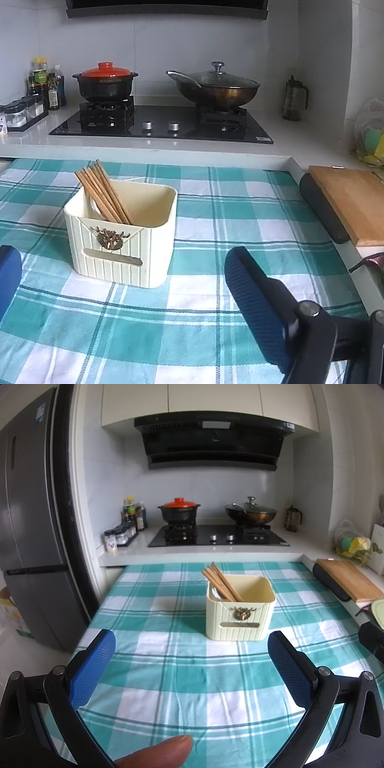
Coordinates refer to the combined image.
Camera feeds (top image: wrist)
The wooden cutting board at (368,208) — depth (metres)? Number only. 0.558
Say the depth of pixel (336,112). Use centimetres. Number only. 93.9
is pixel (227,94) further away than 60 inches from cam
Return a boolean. False
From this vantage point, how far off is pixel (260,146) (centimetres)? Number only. 89.9
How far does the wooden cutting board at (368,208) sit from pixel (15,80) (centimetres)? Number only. 130.2
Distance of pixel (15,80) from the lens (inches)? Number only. 38.6
